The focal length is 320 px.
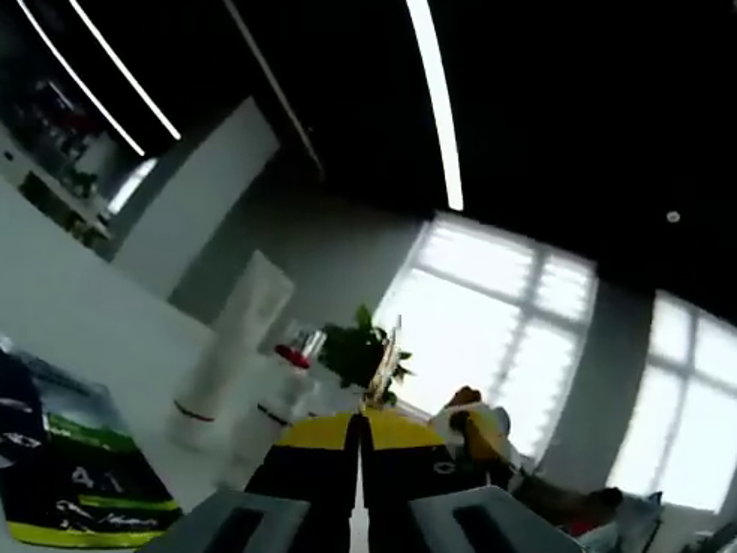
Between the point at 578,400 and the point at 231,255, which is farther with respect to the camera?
the point at 231,255

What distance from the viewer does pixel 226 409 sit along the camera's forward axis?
396mm

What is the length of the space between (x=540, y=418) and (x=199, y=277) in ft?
12.483

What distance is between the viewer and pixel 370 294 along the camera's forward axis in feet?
9.301

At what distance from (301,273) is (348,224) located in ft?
2.326

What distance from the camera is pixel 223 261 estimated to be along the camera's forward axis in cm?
349.4

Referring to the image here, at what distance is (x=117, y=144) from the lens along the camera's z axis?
3.362 meters

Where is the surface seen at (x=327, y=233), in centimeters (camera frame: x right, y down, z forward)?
(-43.1, -45.6, 331.0)

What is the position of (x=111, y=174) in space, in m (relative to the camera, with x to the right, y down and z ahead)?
(-3.809, -1.505, 3.408)

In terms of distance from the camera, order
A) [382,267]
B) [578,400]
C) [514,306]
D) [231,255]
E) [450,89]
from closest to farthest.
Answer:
[450,89], [578,400], [514,306], [382,267], [231,255]

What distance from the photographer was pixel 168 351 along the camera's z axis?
46.0cm

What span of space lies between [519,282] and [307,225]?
7.380 feet

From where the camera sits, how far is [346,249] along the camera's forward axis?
3139 millimetres

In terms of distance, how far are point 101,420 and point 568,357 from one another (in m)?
2.763

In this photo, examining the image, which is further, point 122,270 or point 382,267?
point 382,267

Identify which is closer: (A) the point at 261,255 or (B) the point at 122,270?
(A) the point at 261,255

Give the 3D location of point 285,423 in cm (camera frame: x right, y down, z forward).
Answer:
(-6.1, 11.0, 21.4)

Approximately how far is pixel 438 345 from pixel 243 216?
284.0 centimetres

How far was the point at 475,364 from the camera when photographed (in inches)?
93.23

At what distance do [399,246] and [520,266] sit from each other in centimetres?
116.1

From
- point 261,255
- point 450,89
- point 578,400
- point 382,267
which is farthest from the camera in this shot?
point 382,267

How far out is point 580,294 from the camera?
2.358 meters

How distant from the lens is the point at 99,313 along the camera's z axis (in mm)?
341
